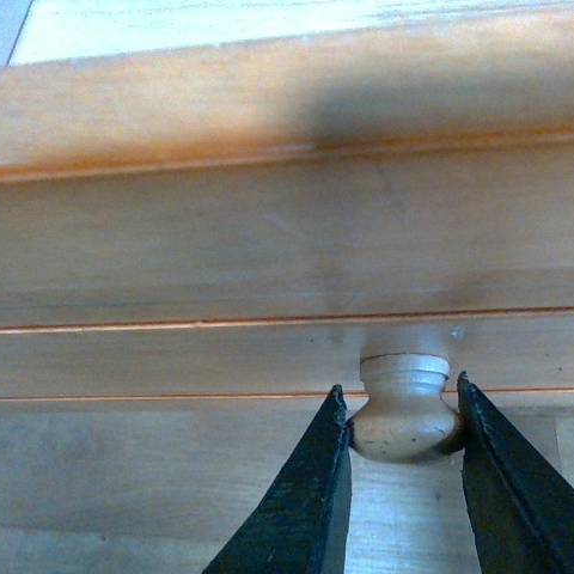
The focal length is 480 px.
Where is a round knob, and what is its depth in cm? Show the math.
Pixel: (404, 425)
Edge pixels: (399, 354), (408, 462)
Size in the image = sqrt((408 - 399)^2 + (462 - 354)^2) = 108 px
True size ≈ 2.1 cm
Depth = focal length * true size / size in the image = 480 * 2.1 / 108 = 9.3 cm
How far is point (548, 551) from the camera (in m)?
0.06
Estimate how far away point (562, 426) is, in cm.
41.0
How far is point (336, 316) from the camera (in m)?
0.07
